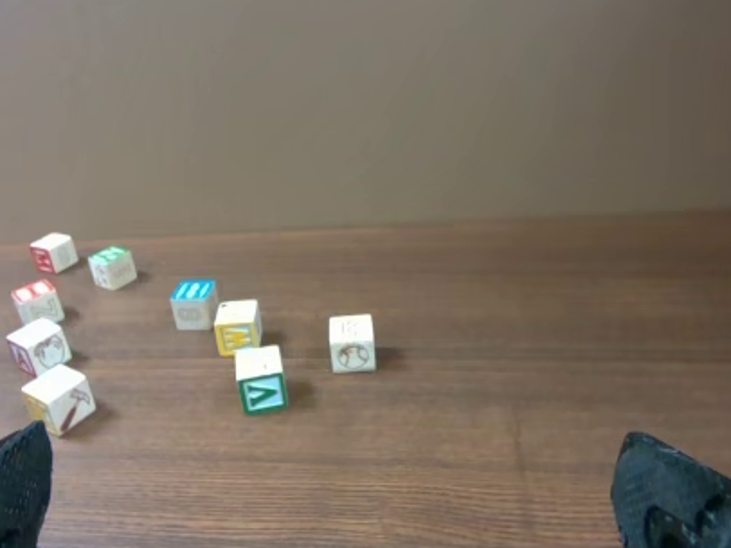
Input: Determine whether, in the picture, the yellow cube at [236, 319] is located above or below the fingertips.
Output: above
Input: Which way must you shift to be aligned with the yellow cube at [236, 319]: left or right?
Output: left
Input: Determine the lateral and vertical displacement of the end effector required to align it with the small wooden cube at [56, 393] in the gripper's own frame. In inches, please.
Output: 7 in to the left, 7 in down
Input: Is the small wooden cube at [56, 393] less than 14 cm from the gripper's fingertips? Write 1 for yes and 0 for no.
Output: 0
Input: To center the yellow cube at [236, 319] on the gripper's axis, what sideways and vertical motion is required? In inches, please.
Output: 3 in to the left, 6 in down
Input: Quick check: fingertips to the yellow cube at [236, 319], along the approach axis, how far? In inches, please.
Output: 12 in
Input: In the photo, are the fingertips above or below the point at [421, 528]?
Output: above
